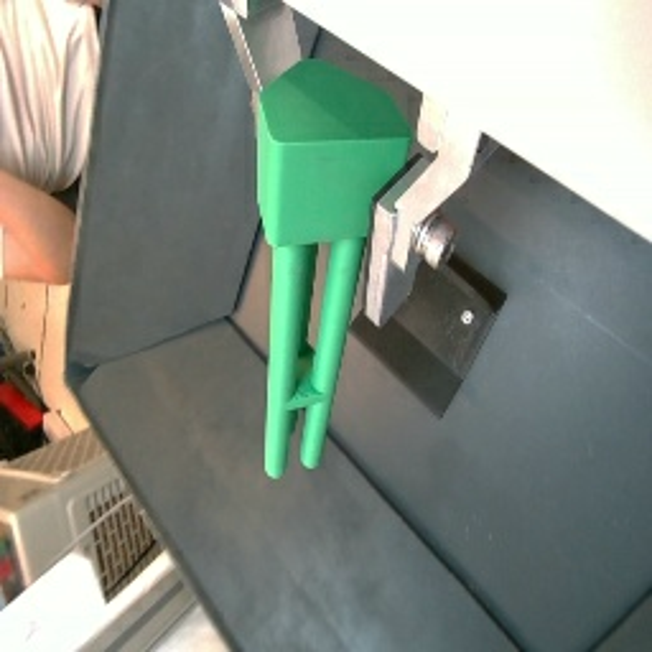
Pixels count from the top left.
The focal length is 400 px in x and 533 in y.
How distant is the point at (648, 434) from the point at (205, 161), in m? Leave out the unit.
0.50
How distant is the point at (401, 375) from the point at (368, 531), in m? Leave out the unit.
0.15
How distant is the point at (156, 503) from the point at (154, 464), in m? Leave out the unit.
0.04
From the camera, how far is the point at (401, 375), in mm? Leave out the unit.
411
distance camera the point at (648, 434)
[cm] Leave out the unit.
34
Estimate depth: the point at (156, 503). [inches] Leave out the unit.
20
